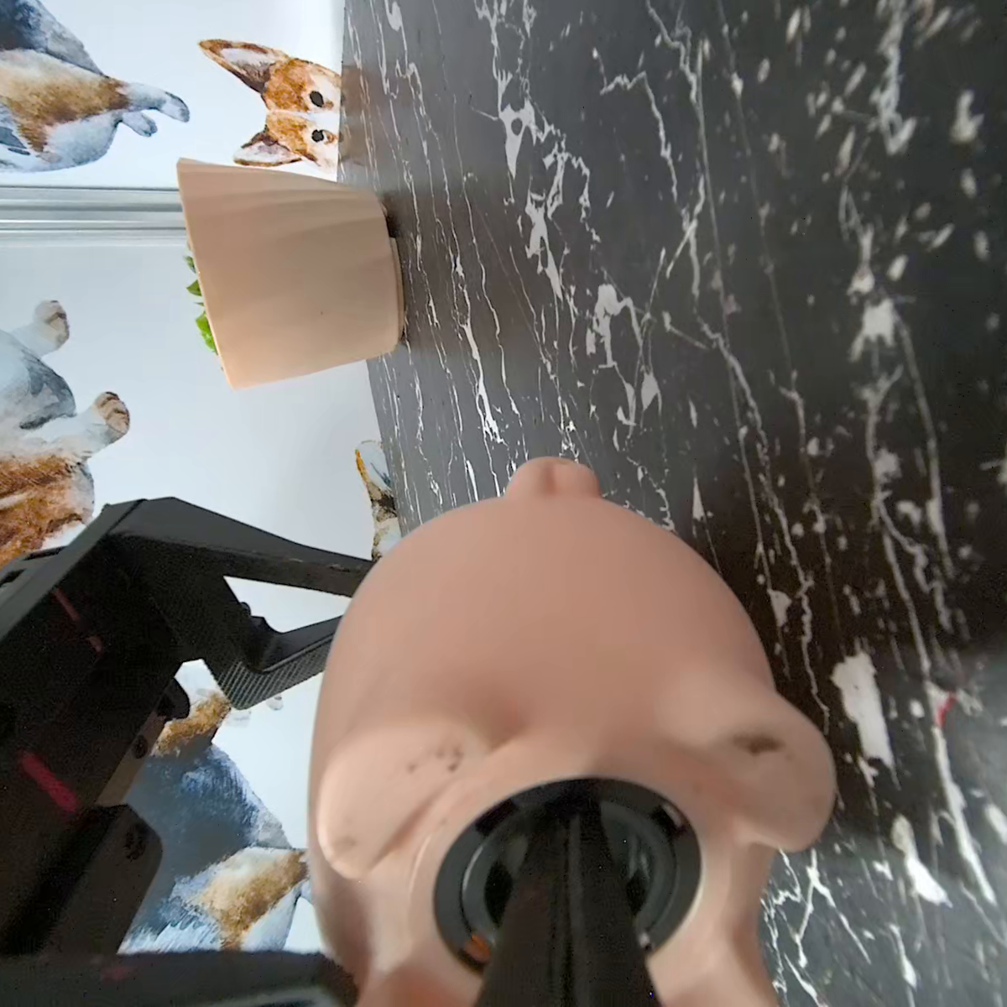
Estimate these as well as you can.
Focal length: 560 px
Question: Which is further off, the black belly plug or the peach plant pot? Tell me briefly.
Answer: It's the peach plant pot.

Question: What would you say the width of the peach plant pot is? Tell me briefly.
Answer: I'd say 4.7 in.

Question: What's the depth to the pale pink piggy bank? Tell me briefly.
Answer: The depth is 3.3 in.

